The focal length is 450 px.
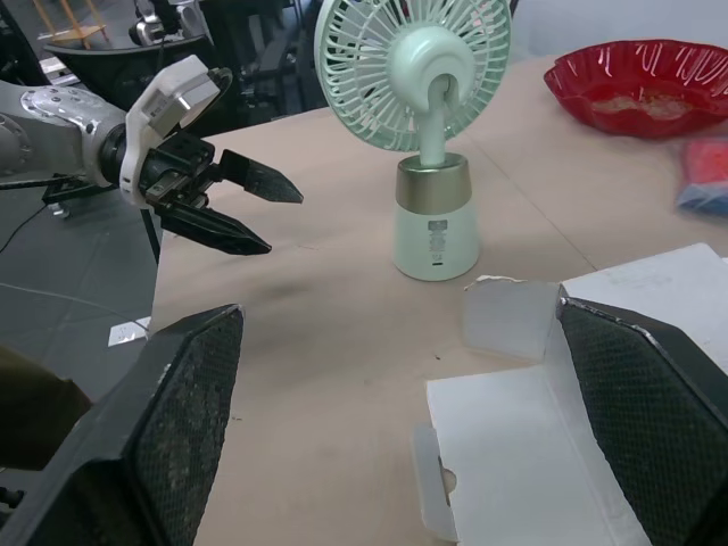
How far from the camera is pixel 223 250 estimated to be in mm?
311

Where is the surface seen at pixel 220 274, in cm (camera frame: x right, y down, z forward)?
(-13.9, 0.1, 42.7)

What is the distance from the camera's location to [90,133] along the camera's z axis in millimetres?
312

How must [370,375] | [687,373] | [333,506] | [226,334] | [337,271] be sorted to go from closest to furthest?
[687,373] < [226,334] < [333,506] < [370,375] < [337,271]

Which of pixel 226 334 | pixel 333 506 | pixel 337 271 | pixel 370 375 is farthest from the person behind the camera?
pixel 337 271

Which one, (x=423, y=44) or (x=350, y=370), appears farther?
(x=350, y=370)

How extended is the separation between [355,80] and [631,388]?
0.28 m

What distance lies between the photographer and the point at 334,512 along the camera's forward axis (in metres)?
0.26

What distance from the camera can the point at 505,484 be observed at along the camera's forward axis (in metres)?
0.26

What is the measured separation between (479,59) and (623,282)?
0.18 m

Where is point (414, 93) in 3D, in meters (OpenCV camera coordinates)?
(0.032, -0.116, 0.288)

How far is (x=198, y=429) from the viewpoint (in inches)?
2.86

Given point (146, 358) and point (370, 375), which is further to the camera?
point (370, 375)

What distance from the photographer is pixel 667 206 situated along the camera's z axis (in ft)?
1.36

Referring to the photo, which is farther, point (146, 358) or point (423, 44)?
point (423, 44)

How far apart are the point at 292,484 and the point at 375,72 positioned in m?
0.27

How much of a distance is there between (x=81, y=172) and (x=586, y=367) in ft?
1.18

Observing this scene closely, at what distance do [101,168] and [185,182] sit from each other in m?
0.07

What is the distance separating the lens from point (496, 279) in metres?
0.28

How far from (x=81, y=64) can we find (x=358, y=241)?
3.382 feet

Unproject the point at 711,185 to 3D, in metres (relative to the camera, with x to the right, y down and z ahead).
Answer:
(0.298, -0.075, 0.378)

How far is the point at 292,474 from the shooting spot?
278 mm

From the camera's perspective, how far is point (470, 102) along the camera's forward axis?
0.32 m
